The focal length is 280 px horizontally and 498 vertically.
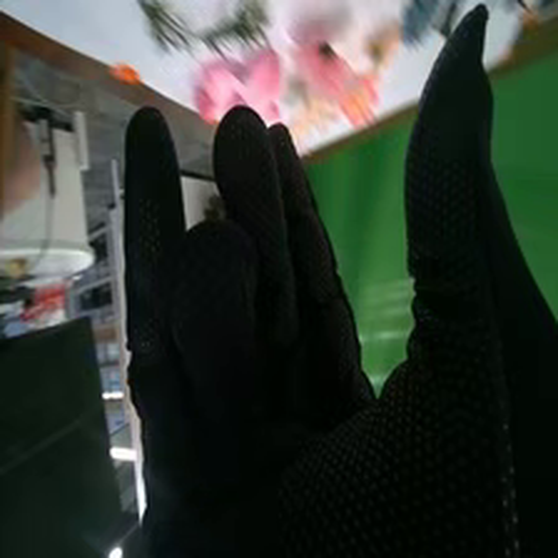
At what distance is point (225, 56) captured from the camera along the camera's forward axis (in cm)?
22.9

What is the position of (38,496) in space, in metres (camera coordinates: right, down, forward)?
(-0.557, 0.283, 0.640)

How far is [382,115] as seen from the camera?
410 mm

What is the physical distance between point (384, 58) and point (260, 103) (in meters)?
0.13

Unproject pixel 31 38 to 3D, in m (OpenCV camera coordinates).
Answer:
(-0.154, -0.082, 0.172)

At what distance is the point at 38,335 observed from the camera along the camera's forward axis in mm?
688

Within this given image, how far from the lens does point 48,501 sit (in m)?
0.66

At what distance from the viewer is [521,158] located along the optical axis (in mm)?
423

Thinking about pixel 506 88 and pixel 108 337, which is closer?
pixel 506 88

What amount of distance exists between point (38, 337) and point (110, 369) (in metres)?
3.45

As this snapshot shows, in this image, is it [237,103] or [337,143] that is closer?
[237,103]

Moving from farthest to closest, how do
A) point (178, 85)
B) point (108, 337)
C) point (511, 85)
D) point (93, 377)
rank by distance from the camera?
1. point (108, 337)
2. point (93, 377)
3. point (511, 85)
4. point (178, 85)

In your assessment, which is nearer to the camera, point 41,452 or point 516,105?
point 516,105

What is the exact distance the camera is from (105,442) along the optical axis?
82.2 cm

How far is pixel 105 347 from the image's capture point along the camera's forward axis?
3.67 metres

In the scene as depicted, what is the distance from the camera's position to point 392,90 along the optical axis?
1.151ft

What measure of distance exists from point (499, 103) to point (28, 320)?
7.985 ft

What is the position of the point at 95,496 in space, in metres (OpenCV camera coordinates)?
(-0.508, 0.338, 0.762)

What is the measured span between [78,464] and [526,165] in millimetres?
1027

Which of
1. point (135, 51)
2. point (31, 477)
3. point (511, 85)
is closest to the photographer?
point (135, 51)

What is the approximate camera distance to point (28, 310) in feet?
5.89

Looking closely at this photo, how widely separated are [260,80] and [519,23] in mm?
275

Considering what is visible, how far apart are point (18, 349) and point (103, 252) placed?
10.838 feet
